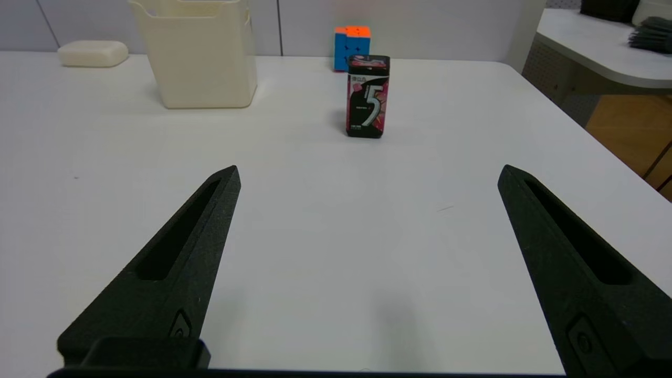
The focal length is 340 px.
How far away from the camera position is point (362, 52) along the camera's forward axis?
0.528m

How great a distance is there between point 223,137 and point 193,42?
111mm

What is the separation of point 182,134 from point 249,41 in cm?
14.9

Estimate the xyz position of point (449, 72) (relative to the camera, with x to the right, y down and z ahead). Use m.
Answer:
(0.181, -0.194, 0.556)

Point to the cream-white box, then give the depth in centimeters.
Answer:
(198,57), 38.8 centimeters

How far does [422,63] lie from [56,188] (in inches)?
21.08

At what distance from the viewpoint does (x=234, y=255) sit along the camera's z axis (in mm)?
249

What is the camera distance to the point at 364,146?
1.208 feet

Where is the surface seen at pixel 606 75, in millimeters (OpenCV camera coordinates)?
(477, -207, 602)

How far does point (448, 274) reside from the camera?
239 mm

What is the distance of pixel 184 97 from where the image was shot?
1.382 ft

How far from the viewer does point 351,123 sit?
370mm

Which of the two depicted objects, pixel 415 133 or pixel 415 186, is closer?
pixel 415 186

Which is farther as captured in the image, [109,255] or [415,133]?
[415,133]

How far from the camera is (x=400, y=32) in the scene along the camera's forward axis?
581mm

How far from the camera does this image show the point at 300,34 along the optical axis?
0.580m

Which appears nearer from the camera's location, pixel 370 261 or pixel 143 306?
pixel 143 306

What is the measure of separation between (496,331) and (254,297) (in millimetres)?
153
